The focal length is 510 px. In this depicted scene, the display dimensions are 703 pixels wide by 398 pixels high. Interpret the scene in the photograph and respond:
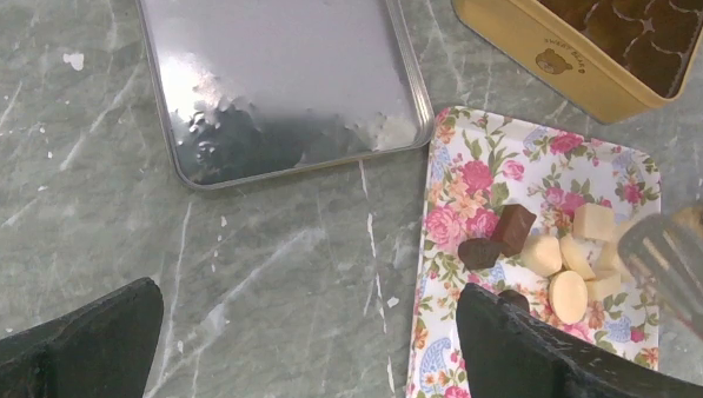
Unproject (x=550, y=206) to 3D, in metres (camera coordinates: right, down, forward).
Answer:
(0.157, 0.007, 0.409)

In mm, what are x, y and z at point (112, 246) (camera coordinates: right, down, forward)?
(-146, 29, 302)

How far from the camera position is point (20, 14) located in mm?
307

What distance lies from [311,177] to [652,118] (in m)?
0.321

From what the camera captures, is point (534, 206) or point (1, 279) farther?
point (534, 206)

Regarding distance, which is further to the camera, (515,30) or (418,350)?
(515,30)

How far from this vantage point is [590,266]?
1.348ft

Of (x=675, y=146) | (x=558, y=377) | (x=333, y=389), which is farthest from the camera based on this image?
(x=675, y=146)

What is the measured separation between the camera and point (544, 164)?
0.414 m

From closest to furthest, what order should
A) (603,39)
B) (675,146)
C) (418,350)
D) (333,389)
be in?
(333,389)
(418,350)
(603,39)
(675,146)

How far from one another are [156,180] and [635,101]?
361 millimetres

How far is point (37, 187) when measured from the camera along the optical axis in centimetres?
29.3

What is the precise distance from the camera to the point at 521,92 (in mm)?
422

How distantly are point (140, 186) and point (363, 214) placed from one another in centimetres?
14.9

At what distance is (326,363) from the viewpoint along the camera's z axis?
0.333 meters

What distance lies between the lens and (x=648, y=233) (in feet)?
0.972

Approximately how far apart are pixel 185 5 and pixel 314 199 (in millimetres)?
156

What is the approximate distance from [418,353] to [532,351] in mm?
271

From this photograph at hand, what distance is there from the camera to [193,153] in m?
0.325

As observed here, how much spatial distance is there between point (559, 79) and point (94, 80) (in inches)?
13.64

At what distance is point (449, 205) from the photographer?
38.0cm

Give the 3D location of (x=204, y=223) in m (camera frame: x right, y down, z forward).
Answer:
(-0.095, 0.016, 0.322)

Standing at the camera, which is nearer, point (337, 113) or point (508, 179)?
point (337, 113)
